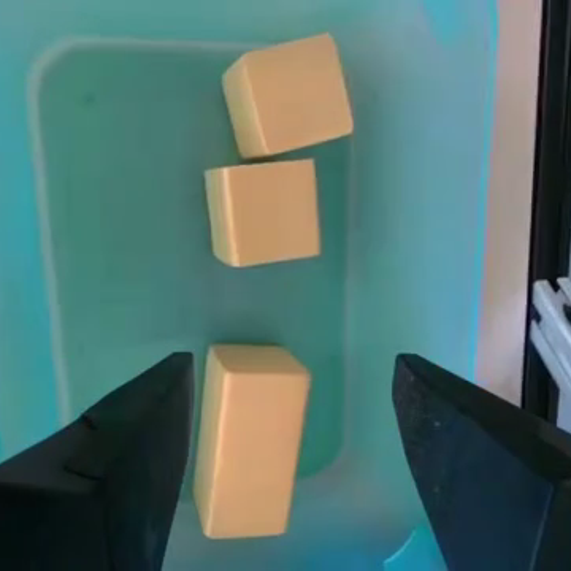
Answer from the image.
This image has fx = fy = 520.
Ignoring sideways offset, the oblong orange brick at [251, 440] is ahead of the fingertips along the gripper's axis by 4 cm.
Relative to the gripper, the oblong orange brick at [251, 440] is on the left.
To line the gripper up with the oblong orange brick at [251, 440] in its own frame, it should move 1 cm left and 5 cm down.
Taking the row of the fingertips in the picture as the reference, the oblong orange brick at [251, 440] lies below it.
